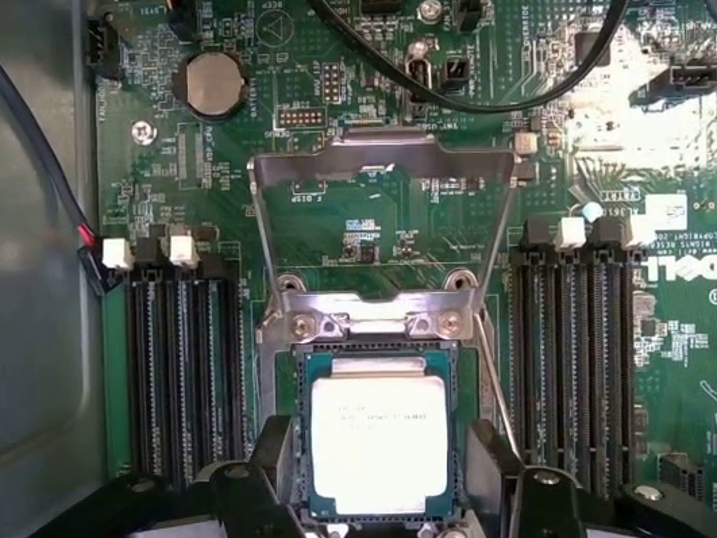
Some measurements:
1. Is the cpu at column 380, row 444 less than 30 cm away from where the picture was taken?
yes
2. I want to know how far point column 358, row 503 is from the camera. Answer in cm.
16.7
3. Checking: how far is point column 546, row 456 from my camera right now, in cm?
17.2
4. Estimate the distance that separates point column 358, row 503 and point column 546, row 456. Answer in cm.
6.2
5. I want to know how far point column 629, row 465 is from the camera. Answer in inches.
6.8
